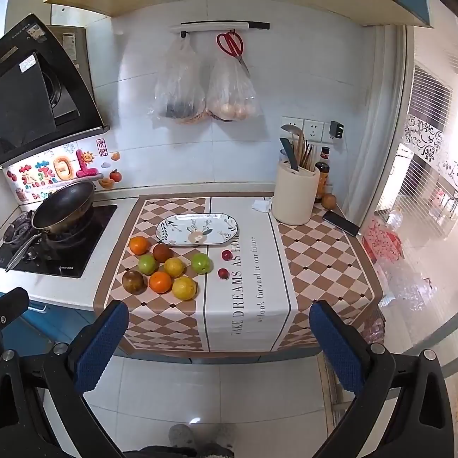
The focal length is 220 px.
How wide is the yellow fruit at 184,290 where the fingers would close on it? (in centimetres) Around 6.4 centimetres, I'd say.
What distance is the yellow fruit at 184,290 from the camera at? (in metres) The depth is 0.543 metres.
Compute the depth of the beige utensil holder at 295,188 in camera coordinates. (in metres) About 0.673 metres.
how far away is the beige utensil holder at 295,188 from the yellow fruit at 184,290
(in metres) About 0.471 metres, straight-line.
